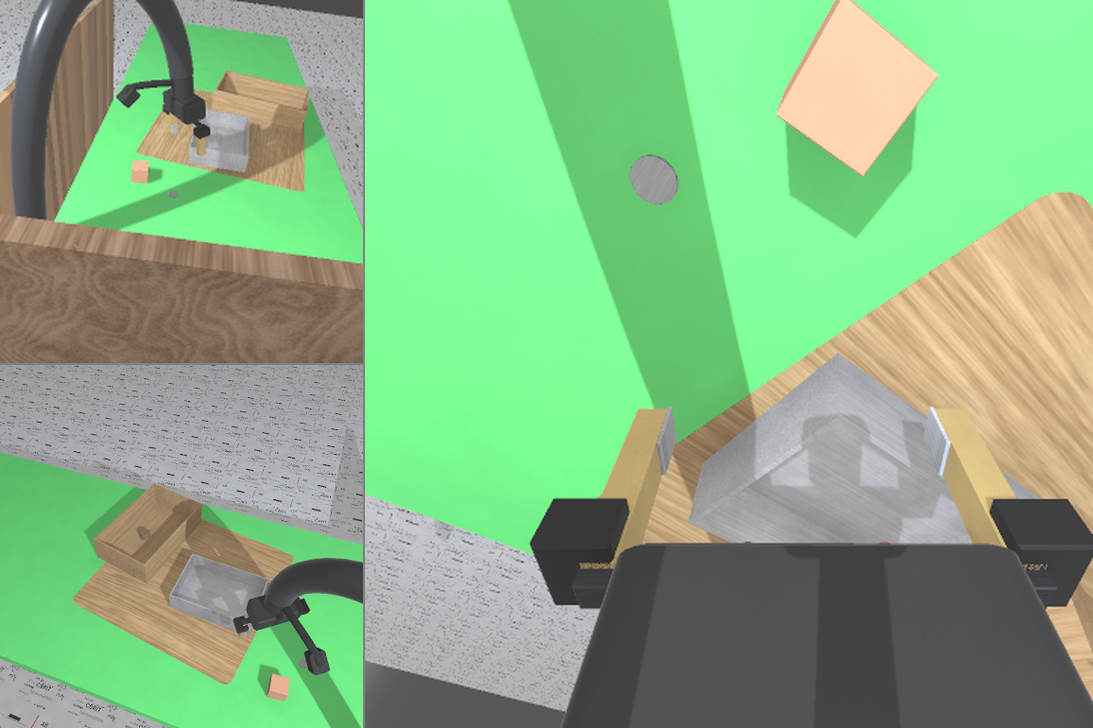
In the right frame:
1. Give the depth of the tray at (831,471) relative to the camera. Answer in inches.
~12.8 inches
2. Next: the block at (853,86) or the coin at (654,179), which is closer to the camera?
The block
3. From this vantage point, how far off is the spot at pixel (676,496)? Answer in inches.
~15.0 inches
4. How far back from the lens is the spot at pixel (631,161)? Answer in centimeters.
~20.9 centimeters
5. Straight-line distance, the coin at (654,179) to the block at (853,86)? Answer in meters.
~0.099 meters
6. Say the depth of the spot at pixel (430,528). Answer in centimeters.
~196.7 centimeters
